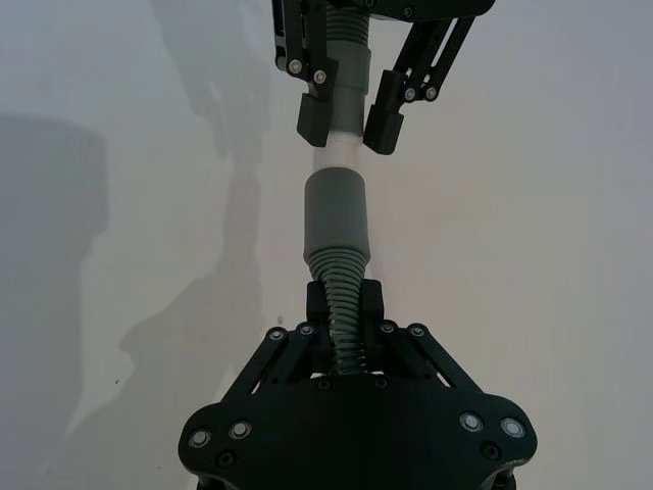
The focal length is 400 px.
**Question:** the camera and pixel 450,432 less than 10 inches apart?
**Answer:** Yes

**Question:** the camera and pixel 177,417 less than 4.9 inches apart?
**Answer:** No

**Question:** the camera and pixel 492,41 less than 10 inches apart?
**Answer:** No

